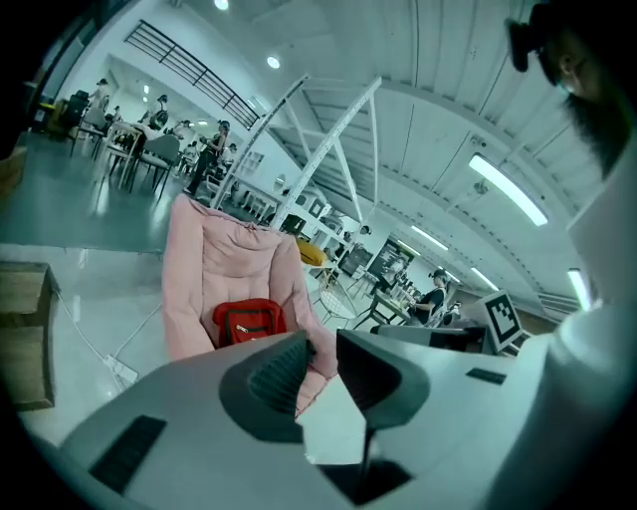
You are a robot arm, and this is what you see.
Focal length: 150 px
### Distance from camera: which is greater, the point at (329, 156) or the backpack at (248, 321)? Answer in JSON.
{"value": "point at (329, 156)"}

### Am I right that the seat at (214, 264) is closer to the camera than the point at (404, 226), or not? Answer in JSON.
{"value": true}

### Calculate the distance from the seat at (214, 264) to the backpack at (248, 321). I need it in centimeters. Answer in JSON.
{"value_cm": 23.7}

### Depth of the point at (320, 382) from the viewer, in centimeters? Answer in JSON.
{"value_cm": 52.7}

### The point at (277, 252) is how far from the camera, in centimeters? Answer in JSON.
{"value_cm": 74.1}

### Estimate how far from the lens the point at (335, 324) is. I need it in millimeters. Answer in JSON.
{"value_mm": 1954}

